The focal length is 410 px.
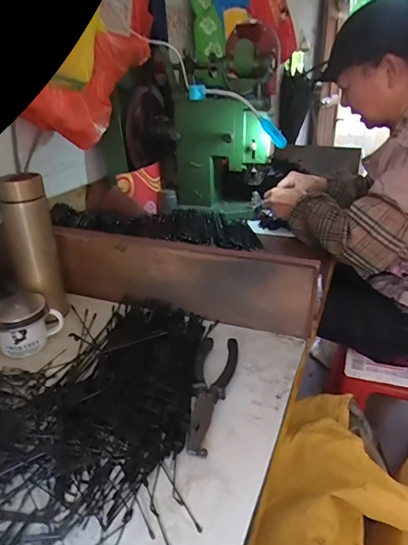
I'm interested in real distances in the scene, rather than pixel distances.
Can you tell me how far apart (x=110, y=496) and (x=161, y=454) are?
0.059 meters

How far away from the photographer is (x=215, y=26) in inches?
50.95

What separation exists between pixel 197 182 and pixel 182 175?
4.9 centimetres

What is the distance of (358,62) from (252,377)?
0.669 meters

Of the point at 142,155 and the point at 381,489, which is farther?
the point at 142,155

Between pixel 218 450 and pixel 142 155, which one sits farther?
pixel 142 155

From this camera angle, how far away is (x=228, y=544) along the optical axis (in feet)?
1.098

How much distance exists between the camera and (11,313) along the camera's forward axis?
689 mm

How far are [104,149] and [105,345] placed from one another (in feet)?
1.883

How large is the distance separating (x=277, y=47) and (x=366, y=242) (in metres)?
0.516

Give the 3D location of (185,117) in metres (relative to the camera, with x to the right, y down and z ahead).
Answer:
(-0.044, -0.378, 1.004)

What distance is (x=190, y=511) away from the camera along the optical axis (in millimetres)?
362

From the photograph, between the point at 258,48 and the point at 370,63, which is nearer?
the point at 370,63

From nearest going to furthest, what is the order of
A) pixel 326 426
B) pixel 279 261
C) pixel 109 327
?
pixel 279 261 < pixel 109 327 < pixel 326 426

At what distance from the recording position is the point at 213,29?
129.7 cm

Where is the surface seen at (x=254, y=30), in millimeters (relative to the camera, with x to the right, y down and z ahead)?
(116, -556, 948)

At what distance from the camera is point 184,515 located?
1.178 feet

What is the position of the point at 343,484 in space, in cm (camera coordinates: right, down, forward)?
(21.9, 33.3, 64.8)

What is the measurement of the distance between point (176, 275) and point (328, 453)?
397 mm

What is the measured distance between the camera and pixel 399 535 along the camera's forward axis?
0.755 m

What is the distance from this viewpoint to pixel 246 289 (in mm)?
588

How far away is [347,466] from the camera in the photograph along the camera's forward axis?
2.226 feet

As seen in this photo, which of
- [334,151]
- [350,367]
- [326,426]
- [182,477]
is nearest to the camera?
[182,477]
